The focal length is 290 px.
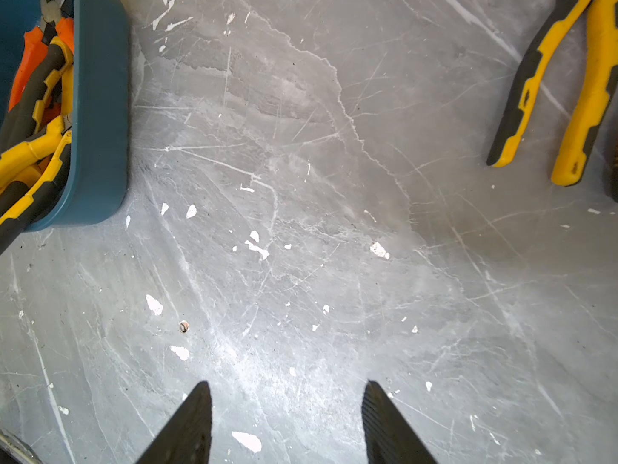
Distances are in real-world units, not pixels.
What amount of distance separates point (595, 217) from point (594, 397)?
0.347ft

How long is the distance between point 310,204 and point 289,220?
0.070 feet

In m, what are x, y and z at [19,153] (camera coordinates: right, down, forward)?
(-0.229, -0.058, 0.204)

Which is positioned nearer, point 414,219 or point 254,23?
point 414,219

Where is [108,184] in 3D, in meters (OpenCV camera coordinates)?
(-0.178, -0.039, 0.237)

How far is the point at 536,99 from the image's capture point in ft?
0.704

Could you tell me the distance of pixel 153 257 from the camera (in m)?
0.256

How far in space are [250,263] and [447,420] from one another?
17.8 cm

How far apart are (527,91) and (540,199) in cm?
6.6

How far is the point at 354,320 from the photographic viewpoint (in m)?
0.224

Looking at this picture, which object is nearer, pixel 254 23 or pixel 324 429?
pixel 324 429

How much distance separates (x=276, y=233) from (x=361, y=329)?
0.316 feet

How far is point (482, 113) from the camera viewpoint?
220 millimetres

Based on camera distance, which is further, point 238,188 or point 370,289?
point 238,188

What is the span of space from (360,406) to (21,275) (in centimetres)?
36.7

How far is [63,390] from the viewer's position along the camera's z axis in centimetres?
26.5

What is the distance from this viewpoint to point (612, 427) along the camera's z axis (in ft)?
0.644

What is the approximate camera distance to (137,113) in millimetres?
268

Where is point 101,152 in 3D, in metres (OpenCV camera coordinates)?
(-0.174, -0.062, 0.223)

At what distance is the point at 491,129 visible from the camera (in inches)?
8.58

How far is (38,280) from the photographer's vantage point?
10.94 inches
